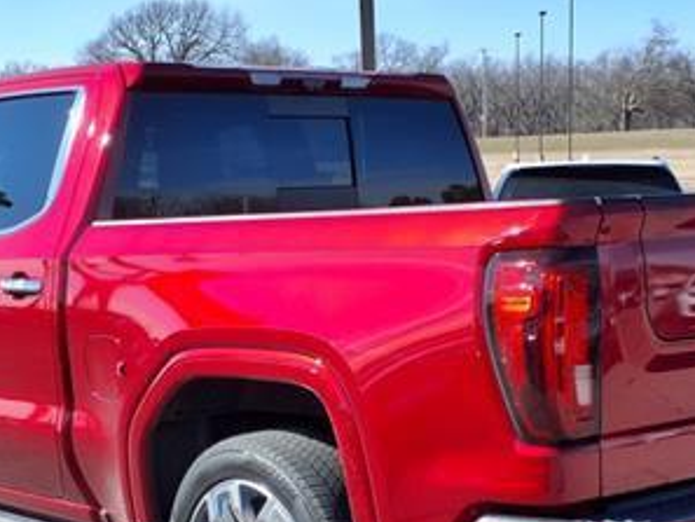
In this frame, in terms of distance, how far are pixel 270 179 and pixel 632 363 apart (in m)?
2.08

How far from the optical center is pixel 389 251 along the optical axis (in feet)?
10.5

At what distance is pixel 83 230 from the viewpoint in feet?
14.0

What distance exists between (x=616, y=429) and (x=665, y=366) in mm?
212

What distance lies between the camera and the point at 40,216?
4455 mm

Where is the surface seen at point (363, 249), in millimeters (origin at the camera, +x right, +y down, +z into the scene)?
(41, -29, 3290)

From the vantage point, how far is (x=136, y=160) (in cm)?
446

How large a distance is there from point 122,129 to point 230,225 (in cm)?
89

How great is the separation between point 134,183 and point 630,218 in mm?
1989

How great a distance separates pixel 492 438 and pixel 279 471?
2.57ft

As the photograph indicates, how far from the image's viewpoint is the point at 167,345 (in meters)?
3.84

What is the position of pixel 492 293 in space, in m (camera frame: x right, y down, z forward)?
(0.33, 0.08, 2.97)

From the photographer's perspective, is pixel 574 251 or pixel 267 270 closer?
pixel 574 251

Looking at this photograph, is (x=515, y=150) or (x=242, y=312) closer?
(x=242, y=312)

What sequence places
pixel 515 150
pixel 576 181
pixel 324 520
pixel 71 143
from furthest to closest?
pixel 515 150, pixel 576 181, pixel 71 143, pixel 324 520

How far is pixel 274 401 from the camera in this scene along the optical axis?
3.88 metres

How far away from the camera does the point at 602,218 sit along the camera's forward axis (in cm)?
297

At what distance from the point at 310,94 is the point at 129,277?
4.18 ft

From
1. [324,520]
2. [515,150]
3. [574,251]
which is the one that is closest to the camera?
[574,251]

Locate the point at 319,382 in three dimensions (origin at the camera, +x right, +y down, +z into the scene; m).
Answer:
(-0.07, 0.32, 3.38)

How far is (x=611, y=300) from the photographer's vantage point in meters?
2.96

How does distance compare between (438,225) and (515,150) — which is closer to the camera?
(438,225)

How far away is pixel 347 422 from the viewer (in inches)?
130
